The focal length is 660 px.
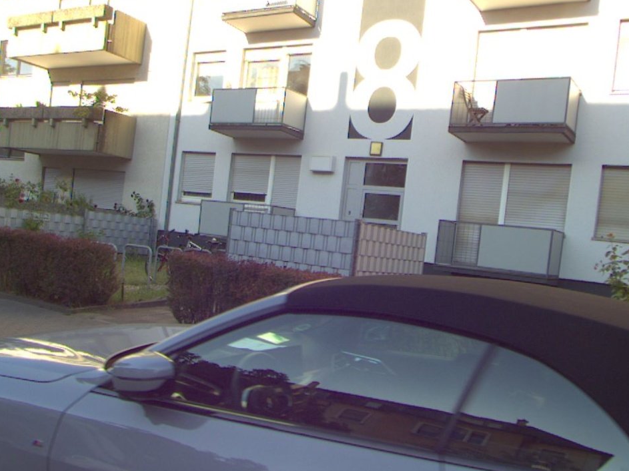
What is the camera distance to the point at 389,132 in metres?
15.5

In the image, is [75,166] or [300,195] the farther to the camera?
[75,166]

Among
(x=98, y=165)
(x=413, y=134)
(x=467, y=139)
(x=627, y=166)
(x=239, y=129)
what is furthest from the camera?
(x=98, y=165)

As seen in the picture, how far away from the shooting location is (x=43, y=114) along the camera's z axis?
19.7 metres

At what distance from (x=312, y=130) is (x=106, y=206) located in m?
7.68

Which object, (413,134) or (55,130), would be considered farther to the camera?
(55,130)

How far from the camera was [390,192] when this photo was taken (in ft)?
50.8

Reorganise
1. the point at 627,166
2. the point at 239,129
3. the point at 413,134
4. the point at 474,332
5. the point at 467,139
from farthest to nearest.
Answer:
the point at 239,129 > the point at 413,134 > the point at 467,139 > the point at 627,166 > the point at 474,332

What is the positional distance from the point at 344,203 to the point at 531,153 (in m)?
4.54

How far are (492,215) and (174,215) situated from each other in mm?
9156

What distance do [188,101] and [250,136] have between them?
2998mm

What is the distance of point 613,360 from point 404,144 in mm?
13798

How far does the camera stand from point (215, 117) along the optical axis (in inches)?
670

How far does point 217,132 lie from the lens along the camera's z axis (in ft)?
56.8

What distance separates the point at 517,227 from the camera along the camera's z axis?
1388cm

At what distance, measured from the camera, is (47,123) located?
72.8 feet

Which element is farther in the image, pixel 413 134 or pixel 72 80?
pixel 72 80

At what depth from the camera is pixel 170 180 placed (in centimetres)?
1896

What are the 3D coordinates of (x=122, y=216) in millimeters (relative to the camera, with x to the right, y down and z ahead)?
(-5273, -486, 18066)

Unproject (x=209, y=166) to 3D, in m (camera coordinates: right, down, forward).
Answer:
(-2.93, -1.84, 18.51)

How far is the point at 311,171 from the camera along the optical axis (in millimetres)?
16431

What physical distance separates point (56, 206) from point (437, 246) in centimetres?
1132

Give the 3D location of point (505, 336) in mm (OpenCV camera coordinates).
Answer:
(522, 266, 1794)
